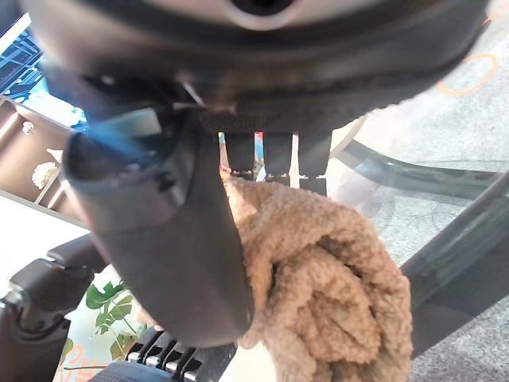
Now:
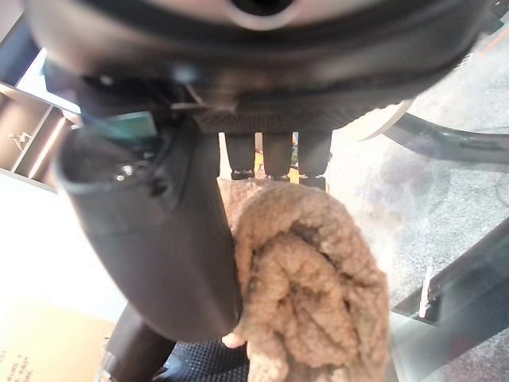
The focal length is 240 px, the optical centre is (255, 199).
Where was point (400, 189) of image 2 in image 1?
hidden
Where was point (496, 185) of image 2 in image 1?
[432, 213]
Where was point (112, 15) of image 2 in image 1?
on the gripper
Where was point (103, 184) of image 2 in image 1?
moved
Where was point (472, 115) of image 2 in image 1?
[415, 149]
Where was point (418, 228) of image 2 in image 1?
hidden
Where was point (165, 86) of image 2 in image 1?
on the gripper
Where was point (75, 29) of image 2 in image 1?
on the gripper
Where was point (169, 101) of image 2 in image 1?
on the gripper
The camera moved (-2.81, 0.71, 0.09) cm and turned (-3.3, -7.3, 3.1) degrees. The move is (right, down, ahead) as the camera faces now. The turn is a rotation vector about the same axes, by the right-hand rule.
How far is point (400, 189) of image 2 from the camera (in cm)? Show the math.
In image 1: hidden, so can't triangulate
Depth by eye ≈ 77.8 cm
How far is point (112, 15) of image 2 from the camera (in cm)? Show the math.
In image 1: it moves with the camera, so can't triangulate
Depth by eye ≈ 4.1 cm
